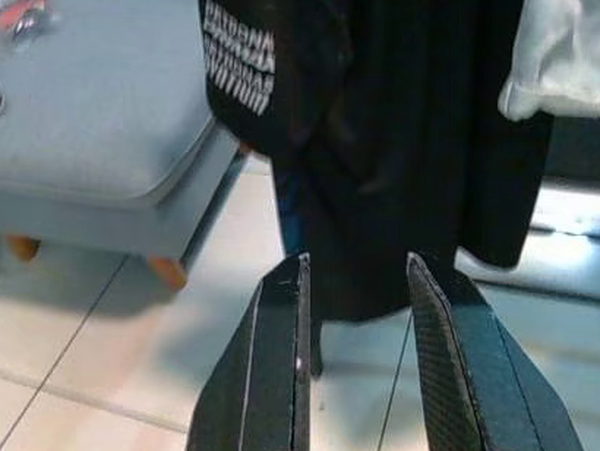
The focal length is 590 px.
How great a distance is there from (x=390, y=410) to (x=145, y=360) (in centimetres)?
41.6

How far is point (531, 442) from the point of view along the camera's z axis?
6.9cm

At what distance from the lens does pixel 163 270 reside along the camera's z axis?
1.065 m

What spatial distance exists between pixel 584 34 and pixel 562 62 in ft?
0.088

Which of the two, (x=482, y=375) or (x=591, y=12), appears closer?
(x=482, y=375)

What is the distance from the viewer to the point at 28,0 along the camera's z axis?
44.85 inches

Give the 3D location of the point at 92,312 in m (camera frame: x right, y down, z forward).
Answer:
(-0.380, 0.159, 1.108)

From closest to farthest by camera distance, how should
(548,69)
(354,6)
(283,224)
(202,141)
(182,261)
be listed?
1. (548,69)
2. (354,6)
3. (283,224)
4. (202,141)
5. (182,261)

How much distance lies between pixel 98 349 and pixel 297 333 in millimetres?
1049

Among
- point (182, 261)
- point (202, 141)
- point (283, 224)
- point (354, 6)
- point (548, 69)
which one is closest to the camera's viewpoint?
point (548, 69)

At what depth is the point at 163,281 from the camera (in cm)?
113.6

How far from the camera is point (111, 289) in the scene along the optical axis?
1.140m

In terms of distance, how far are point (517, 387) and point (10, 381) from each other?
1.117m

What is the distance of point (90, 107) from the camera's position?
35.20 inches

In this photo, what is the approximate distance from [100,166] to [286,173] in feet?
1.077

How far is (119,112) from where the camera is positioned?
0.881 metres

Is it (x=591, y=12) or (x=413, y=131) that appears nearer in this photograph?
(x=591, y=12)

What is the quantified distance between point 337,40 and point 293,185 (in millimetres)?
190

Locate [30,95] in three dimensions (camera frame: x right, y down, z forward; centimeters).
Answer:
(-42.5, -20.4, 93.3)

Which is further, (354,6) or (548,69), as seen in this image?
(354,6)

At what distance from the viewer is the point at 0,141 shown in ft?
2.874

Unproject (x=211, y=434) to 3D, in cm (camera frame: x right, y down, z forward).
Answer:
(-1.0, 2.4, 7.1)

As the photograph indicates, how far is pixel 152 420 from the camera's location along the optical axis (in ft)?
3.120
